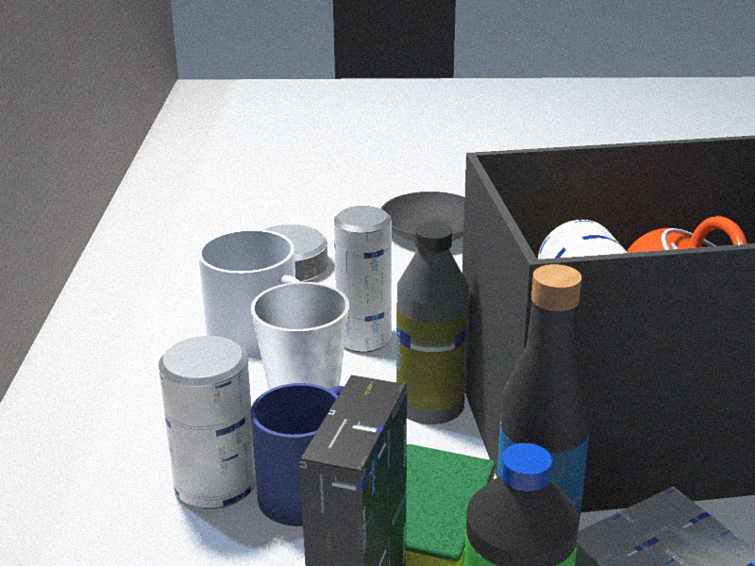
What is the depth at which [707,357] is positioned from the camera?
0.763 m

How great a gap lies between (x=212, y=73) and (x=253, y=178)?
2588 mm

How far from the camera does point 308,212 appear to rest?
1.297 m

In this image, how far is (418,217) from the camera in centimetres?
127.1

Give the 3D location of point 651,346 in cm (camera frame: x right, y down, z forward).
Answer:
(19.3, 4.5, 75.2)

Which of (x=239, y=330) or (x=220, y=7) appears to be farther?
(x=220, y=7)

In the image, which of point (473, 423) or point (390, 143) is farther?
point (390, 143)

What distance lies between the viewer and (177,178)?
4.566 feet

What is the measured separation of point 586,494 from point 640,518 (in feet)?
0.229

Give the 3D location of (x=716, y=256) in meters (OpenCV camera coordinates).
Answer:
(0.230, -0.018, 0.723)

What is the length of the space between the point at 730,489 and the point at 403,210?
1.840 ft

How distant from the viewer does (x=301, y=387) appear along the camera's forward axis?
82.5 centimetres

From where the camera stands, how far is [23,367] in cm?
100.2

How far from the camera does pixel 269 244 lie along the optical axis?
3.459 ft

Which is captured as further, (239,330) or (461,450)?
(239,330)

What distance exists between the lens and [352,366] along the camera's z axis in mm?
999

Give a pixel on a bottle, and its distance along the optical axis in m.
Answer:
[432, 328], 0.872 m

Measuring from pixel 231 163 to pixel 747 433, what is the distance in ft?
2.747
